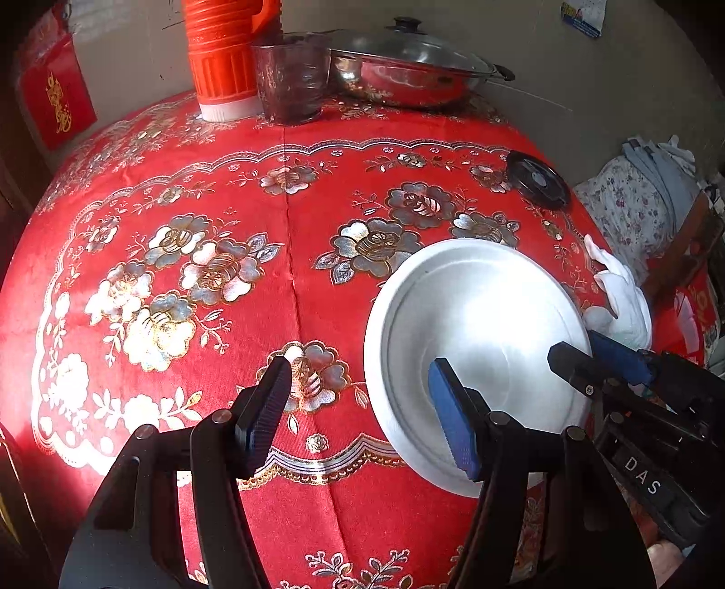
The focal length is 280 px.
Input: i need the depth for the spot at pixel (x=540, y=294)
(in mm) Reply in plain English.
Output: Along the camera's viewing axis, the spot at pixel (x=540, y=294) is 136 mm out.
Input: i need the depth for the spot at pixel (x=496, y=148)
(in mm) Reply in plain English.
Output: Along the camera's viewing axis, the spot at pixel (x=496, y=148) is 277 mm out.
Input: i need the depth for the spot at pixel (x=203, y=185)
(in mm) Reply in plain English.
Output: Along the camera's viewing axis, the spot at pixel (x=203, y=185) is 214 mm out.
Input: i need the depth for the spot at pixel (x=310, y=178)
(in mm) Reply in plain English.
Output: Along the camera's viewing axis, the spot at pixel (x=310, y=178) is 222 mm out.
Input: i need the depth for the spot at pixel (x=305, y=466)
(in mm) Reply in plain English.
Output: Along the camera's viewing axis, the spot at pixel (x=305, y=466) is 125 mm out.
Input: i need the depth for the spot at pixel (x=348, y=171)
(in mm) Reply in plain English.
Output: Along the camera's viewing axis, the spot at pixel (x=348, y=171) is 229 mm out.
